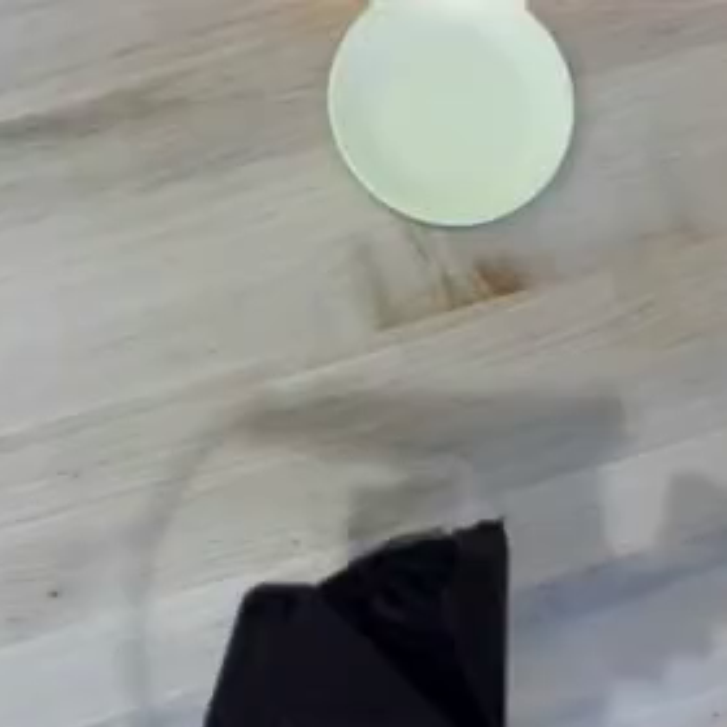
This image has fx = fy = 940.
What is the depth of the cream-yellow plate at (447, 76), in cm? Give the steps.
Real size ≈ 11.3 cm
Edge pixels: (331, 112), (572, 112)
Size in the image = 572 − 331 = 241 px
Depth = focal length × real size / size in the image = 940 × 11.3 / 241 = 44.1 cm
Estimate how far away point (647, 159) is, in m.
0.460
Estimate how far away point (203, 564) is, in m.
0.440
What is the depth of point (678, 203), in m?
0.462
